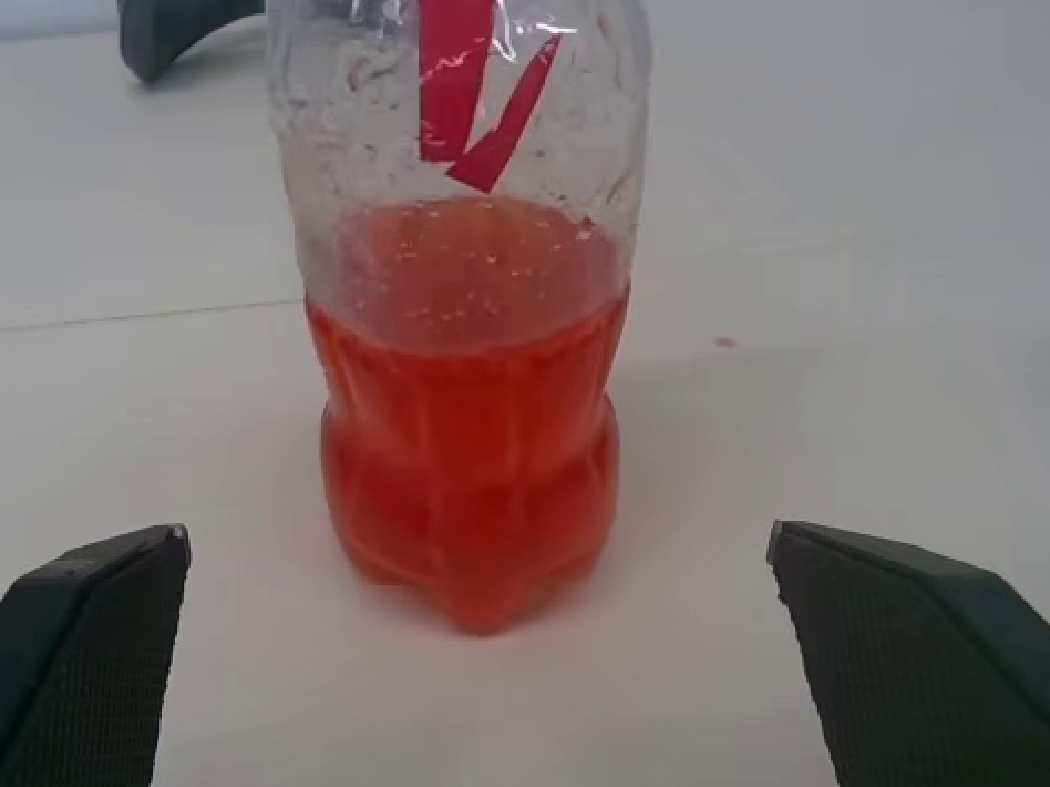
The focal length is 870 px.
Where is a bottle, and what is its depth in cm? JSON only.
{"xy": [457, 127], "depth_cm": 12.4}
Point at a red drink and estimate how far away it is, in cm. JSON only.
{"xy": [466, 329], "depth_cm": 14.3}
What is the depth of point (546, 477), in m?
0.163
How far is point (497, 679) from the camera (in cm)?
17.5
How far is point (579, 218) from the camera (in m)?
0.141
